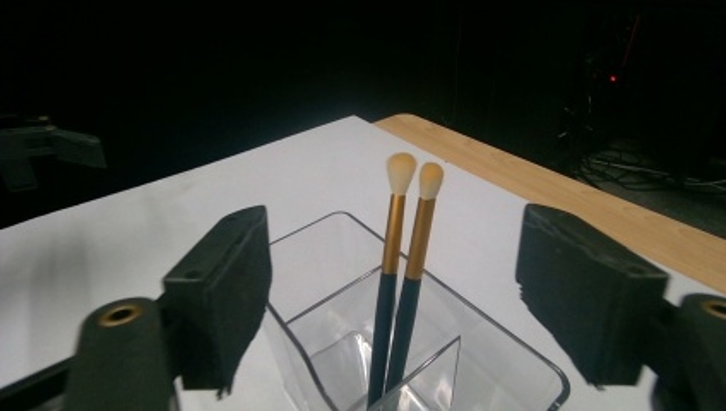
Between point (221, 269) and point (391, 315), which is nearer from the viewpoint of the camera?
point (221, 269)

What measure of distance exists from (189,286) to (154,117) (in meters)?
0.96

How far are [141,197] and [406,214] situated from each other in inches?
11.88

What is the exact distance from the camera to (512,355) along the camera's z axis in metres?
0.13

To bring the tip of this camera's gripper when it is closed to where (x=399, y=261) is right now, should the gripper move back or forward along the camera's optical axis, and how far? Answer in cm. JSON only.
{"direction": "forward", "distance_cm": 5.4}

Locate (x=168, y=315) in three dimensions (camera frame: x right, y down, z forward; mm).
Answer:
(-34, 19, 65)

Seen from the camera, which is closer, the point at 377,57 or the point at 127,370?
the point at 127,370

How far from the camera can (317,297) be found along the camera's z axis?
0.655ft

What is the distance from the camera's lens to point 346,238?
0.651 ft

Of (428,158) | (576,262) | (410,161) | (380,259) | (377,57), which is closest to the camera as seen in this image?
(576,262)

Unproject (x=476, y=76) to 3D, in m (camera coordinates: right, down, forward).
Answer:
(0.443, -0.500, 1.437)

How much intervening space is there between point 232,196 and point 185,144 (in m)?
0.64

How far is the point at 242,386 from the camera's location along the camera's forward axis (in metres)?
0.23

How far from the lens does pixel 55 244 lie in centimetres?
36.4

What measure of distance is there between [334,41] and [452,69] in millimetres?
494

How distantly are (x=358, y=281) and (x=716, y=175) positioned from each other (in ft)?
6.49

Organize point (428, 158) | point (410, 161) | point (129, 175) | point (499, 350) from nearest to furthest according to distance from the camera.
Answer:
1. point (499, 350)
2. point (410, 161)
3. point (428, 158)
4. point (129, 175)

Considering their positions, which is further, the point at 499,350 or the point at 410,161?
the point at 410,161

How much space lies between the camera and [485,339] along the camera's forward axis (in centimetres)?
13.9

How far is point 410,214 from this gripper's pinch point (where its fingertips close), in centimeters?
25.3

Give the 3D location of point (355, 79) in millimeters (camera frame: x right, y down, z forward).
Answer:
(-23, -416, 1232)

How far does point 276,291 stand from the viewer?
0.606ft

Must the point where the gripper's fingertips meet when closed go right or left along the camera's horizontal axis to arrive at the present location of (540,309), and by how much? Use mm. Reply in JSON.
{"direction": "right", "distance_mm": 33}

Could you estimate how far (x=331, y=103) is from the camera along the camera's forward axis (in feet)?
3.96

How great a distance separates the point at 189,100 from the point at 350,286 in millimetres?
913

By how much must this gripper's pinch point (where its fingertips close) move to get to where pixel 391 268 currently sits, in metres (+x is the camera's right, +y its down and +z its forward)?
(0.004, 0.021, 0.050)

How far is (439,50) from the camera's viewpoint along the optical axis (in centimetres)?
133.8
